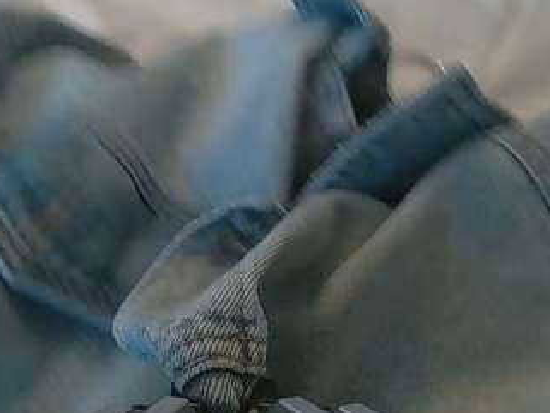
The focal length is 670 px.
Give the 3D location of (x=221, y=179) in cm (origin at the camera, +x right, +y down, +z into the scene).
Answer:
(-2.5, -1.2, 31.2)

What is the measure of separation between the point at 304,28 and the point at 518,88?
26.1cm

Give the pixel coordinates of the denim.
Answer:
(215,300)

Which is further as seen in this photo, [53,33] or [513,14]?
[513,14]

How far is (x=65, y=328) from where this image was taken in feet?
0.838

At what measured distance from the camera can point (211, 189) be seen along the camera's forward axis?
311 mm

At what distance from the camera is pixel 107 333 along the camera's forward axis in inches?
10.29

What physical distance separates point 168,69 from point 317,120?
8.4cm

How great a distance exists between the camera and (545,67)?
1.866 ft

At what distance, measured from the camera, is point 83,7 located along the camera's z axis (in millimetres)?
458

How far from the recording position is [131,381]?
242mm

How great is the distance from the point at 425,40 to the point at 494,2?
9.4cm

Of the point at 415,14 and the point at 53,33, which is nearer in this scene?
the point at 53,33

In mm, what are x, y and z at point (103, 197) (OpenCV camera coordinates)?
(-75, -4, 288)

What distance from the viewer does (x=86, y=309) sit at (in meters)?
0.261

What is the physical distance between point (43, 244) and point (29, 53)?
0.137 metres

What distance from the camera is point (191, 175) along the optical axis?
318 millimetres
